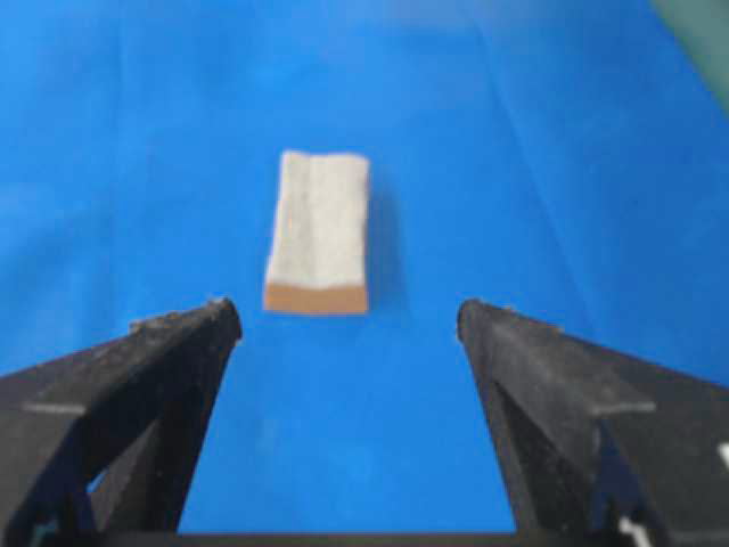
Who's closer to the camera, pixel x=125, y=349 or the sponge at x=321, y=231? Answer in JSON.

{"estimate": "pixel x=125, y=349"}

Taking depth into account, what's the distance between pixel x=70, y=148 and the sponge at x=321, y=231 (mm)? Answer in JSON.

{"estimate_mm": 206}

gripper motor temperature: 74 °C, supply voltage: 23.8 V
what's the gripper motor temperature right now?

74 °C

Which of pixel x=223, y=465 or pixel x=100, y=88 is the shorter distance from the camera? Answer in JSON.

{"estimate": "pixel x=223, y=465"}

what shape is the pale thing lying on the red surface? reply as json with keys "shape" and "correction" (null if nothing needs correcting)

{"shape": "rectangular block", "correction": "the surface is blue, not red"}

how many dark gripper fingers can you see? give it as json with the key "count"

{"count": 2}

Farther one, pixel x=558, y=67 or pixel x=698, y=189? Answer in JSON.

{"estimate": "pixel x=558, y=67"}

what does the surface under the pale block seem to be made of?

fabric, it looks like

